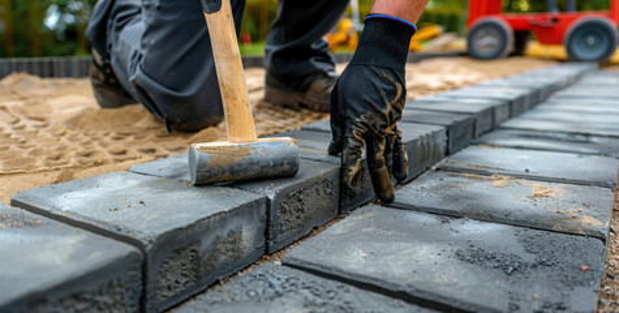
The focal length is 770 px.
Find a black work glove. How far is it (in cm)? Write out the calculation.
Position in the image: (373, 107)
Opposite edges: (357, 194), (382, 17)
Apparent span = sqrt((382 - 357)^2 + (194 - 17)^2) = 179 px
Physical span: about 20.3 cm
Distance from the camera = focal length * physical span / apparent span = 770 * 20.3 / 179 = 87.3 cm
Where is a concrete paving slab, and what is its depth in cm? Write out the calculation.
Position in the image: (511, 202)
Opposite edges: (399, 189), (610, 213)
Apparent span = sqrt((610 - 399)^2 + (213 - 189)^2) = 212 px
Physical span: about 25.4 cm
Distance from the camera = focal length * physical span / apparent span = 770 * 25.4 / 212 = 92.3 cm
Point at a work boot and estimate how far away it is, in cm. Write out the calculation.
Position in the image: (301, 90)
Opposite edges: (265, 90), (332, 89)
Apparent span = sqrt((332 - 265)^2 + (90 - 89)^2) = 67 px
Physical span: about 13.2 cm
Distance from the camera = focal length * physical span / apparent span = 770 * 13.2 / 67 = 151.7 cm
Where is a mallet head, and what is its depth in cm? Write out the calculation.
Position in the image: (243, 161)
Opposite edges: (189, 164), (297, 155)
Apparent span = sqrt((297 - 189)^2 + (164 - 155)^2) = 108 px
Physical span: about 11.4 cm
Distance from the camera = focal length * physical span / apparent span = 770 * 11.4 / 108 = 81.3 cm
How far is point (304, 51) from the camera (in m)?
1.484
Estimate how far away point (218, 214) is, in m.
0.734
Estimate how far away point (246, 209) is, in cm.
76.6
